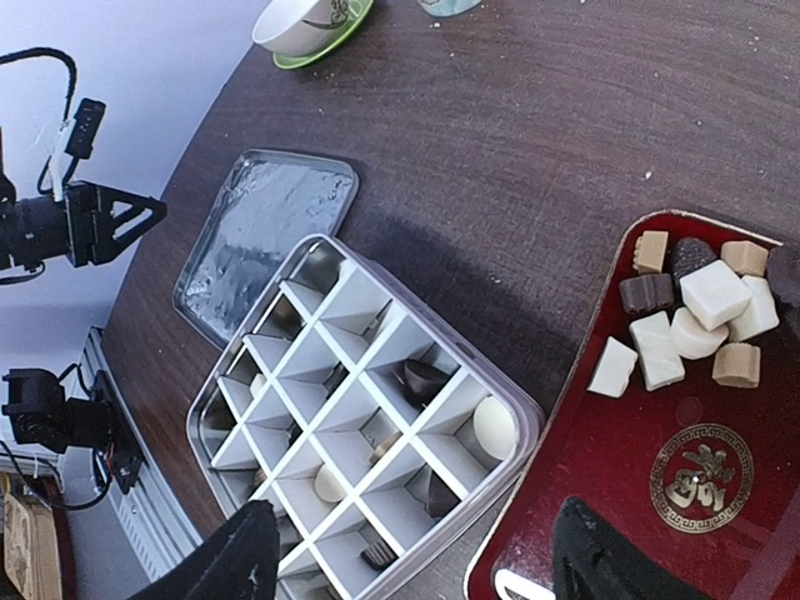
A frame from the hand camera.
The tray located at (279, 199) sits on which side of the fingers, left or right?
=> Left.
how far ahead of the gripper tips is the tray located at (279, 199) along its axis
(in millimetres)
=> 320 millimetres.
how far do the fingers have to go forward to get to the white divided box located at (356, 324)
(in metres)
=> 0.16 metres.
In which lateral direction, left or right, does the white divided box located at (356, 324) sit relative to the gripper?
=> Left.
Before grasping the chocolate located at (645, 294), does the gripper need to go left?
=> No.
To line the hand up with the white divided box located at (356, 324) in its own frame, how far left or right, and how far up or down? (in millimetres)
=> 32 millimetres to the left, then 30 millimetres down.
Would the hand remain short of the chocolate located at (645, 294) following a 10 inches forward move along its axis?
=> No.
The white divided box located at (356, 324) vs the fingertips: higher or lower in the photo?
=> Higher.
